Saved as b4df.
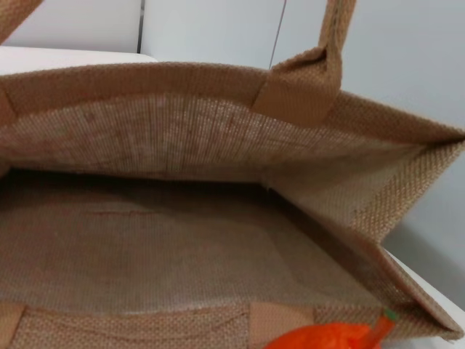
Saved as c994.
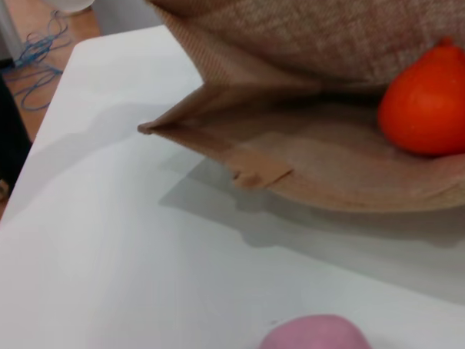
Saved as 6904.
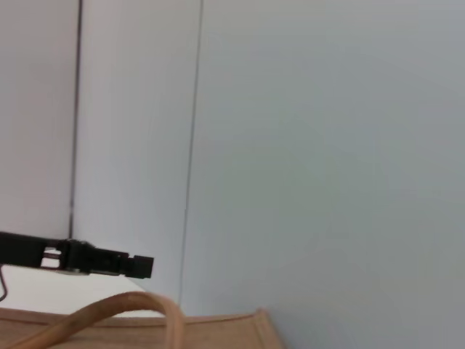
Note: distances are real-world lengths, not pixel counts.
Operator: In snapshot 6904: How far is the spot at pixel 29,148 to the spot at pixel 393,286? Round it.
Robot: 73 cm
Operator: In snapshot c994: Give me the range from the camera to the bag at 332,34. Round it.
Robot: 34 cm
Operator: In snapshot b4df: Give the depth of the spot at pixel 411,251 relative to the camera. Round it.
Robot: 40 cm
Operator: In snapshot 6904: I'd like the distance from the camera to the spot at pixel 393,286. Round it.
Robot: 37 cm
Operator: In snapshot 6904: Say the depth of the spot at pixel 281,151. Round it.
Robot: 46 cm
